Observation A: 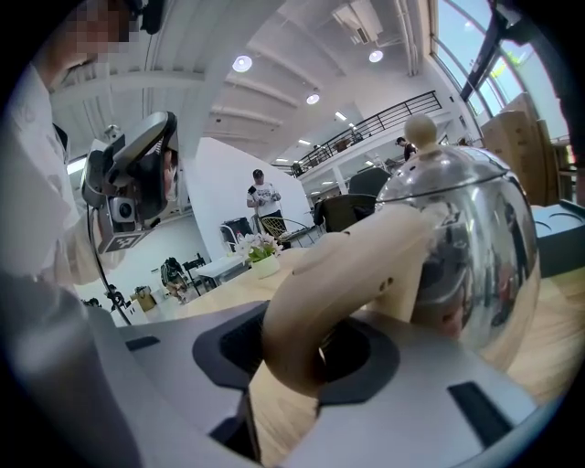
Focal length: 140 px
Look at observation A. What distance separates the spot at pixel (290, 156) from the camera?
6.89 m
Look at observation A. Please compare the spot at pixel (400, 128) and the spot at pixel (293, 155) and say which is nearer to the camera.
the spot at pixel (400, 128)
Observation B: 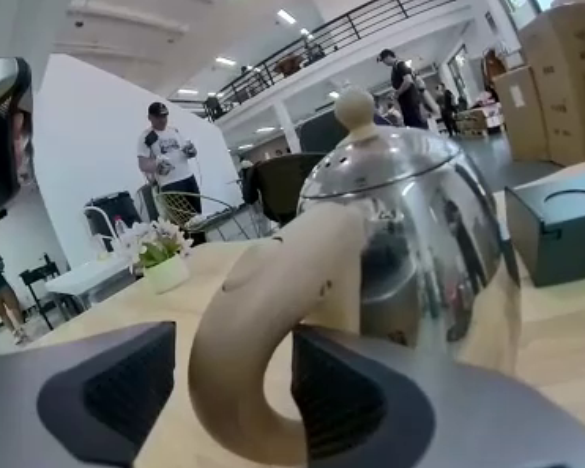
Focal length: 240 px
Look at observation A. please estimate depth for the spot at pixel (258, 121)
4.98 m
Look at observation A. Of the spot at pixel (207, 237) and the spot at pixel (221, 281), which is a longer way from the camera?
the spot at pixel (207, 237)
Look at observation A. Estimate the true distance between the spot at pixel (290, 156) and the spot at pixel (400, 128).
5.28 m
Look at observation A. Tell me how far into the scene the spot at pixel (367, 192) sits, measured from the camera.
1.02 m
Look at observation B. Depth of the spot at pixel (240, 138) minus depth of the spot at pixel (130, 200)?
4.49 m
